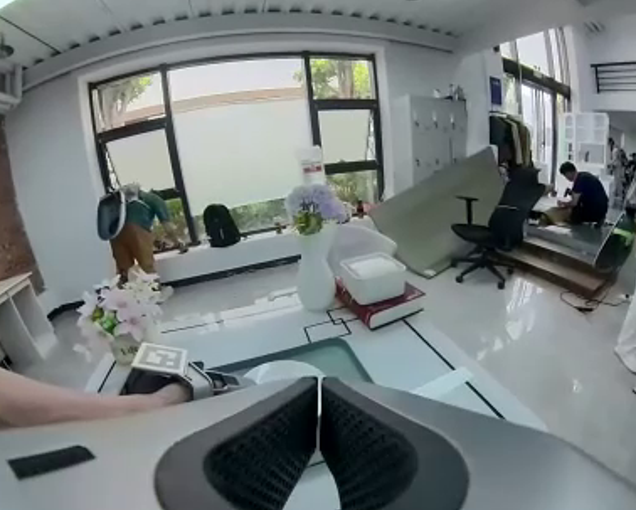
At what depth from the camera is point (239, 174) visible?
118.23 inches

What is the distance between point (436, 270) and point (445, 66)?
294.9cm

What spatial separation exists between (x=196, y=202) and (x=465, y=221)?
10.604ft

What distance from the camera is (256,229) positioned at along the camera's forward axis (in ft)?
10.679

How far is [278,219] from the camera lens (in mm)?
3209

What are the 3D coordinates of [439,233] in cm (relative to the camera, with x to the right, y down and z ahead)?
(133.7, -24.3, 262.0)

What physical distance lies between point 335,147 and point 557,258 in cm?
293.8

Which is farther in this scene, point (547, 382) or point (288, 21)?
point (288, 21)

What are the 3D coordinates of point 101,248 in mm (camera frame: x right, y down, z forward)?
(-2553, -83, 2494)

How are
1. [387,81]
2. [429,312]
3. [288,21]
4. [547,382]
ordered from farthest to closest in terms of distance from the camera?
1. [387,81]
2. [288,21]
3. [429,312]
4. [547,382]

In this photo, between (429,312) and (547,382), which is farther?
(429,312)

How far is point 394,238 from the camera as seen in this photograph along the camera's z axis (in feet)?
8.325

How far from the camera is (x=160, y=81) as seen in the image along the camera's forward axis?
238.1cm

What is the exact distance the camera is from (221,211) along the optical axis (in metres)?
2.765

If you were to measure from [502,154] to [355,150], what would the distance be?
2142 millimetres

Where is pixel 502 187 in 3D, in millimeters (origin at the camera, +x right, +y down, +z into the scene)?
(2409, -889, 2837)

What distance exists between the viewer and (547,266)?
6.629 feet

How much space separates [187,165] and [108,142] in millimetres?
1045

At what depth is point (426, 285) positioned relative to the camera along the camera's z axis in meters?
2.270

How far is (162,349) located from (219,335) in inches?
11.43

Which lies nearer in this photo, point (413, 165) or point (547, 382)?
point (547, 382)

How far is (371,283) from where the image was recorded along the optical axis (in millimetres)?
551

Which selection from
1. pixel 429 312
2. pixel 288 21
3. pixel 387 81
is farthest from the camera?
pixel 387 81
